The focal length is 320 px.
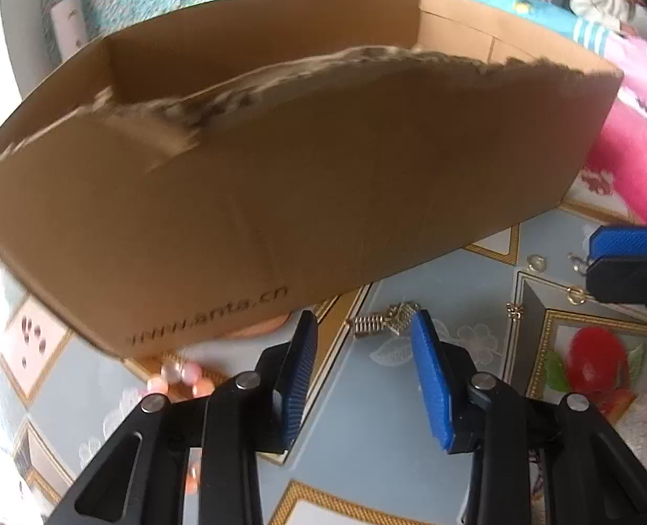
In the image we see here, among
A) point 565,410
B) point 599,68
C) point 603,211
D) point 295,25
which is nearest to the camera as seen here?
point 565,410

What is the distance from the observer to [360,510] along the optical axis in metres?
0.095

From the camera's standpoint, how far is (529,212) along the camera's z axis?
17.1cm

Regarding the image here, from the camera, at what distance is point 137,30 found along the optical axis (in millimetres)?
173

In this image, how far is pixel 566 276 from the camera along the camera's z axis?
5.96 inches

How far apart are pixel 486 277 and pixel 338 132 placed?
0.121 metres

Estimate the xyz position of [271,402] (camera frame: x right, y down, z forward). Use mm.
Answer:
(-14, 37, 79)

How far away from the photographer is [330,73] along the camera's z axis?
6.4cm

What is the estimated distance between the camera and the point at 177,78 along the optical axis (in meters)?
0.220

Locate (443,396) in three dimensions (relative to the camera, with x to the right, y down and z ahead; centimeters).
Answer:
(3.1, 3.6, 7.5)

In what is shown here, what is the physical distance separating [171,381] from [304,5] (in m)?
0.287

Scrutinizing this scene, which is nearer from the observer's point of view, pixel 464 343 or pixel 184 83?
pixel 464 343

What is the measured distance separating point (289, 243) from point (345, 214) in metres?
0.021

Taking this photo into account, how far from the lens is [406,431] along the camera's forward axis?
114 mm

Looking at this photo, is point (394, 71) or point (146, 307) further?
point (146, 307)

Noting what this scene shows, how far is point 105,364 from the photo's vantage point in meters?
0.132

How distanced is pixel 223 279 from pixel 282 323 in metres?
0.044

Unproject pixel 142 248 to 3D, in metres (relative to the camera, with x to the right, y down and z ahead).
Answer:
(-0.054, -0.004, 0.085)

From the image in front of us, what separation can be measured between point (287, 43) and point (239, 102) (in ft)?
0.757

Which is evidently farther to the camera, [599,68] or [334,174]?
[599,68]

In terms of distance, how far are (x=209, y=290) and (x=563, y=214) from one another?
0.228 metres

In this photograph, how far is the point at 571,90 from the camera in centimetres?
9.3

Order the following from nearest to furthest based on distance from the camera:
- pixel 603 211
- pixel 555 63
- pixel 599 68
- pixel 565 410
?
pixel 565 410 → pixel 555 63 → pixel 599 68 → pixel 603 211
